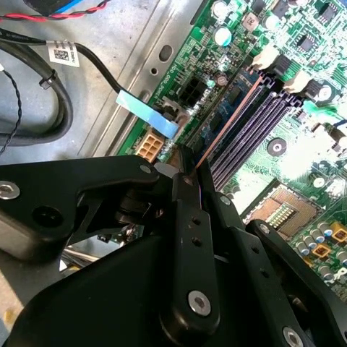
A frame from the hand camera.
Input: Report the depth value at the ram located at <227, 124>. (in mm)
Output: 141 mm
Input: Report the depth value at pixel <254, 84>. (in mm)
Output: 135 mm
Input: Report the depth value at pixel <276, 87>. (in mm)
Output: 150 mm
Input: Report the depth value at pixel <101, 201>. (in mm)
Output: 96 mm
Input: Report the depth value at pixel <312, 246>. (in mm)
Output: 206 mm
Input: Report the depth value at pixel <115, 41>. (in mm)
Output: 162 mm
